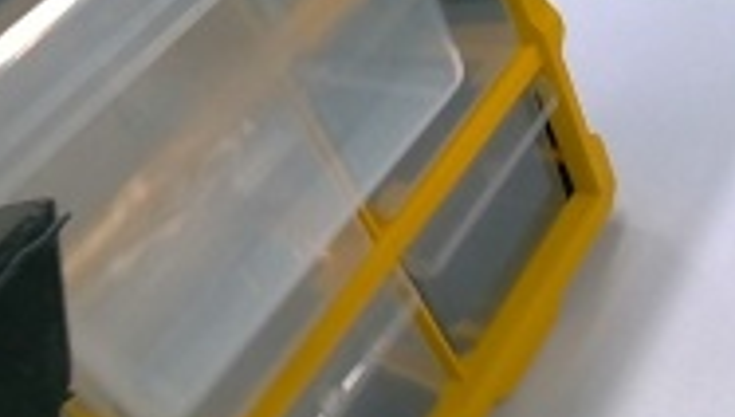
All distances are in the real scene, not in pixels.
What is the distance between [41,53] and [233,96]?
4.7 centimetres

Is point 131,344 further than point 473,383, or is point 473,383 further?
point 473,383

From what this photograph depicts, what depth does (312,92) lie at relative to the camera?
17.6cm

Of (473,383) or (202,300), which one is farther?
(473,383)

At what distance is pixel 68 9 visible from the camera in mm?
123

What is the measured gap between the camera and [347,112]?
184 millimetres

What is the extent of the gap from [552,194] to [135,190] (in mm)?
304

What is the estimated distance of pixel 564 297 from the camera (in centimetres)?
42.6

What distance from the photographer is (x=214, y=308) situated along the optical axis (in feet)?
0.552

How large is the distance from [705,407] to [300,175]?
0.824 feet

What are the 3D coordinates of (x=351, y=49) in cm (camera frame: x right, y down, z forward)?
(-0.4, -3.4, 18.0)

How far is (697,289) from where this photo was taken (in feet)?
1.309

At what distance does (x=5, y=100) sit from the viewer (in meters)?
0.118

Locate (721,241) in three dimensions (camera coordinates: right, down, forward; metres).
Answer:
(0.166, 0.016, 0.411)

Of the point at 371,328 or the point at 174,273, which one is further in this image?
the point at 371,328

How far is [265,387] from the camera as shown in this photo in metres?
0.293

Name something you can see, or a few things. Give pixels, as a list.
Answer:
- pulled-out drawer [163,159]

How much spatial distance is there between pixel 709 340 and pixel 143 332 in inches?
11.51
